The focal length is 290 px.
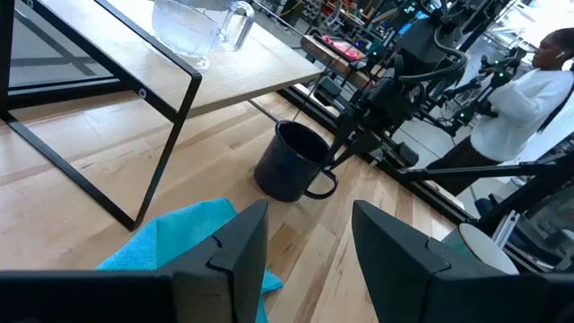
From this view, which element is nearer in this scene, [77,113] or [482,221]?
[77,113]

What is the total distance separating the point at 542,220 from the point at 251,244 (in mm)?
3150

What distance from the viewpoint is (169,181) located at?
0.365m

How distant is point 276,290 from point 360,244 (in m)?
0.263

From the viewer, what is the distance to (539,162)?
0.617m

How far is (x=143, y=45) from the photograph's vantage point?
10.92 inches

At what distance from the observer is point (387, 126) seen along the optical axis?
426 millimetres

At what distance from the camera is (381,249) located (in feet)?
0.264

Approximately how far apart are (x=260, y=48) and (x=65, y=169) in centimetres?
31.6

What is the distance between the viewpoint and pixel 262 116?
0.635 m

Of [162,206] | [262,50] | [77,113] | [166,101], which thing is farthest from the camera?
[262,50]

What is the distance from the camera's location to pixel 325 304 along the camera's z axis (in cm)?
34.5

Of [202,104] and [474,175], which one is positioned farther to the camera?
[474,175]

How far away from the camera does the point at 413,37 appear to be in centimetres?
39.3

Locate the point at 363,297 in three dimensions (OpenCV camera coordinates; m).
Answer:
(0.099, 0.177, 0.385)

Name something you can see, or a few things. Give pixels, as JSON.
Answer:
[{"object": "glass cup", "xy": [199, 25]}, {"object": "person", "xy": [530, 99]}]

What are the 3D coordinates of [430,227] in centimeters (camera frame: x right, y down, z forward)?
(31.6, 14.1, 64.2)

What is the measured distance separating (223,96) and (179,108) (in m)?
0.062
